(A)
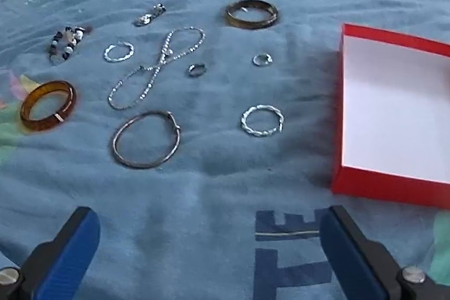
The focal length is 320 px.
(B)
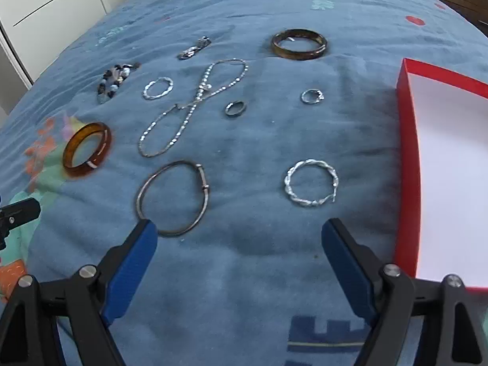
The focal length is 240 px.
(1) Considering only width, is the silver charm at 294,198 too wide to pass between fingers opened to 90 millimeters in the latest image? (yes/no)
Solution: no
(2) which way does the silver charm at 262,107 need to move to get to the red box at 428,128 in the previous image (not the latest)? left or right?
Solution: right
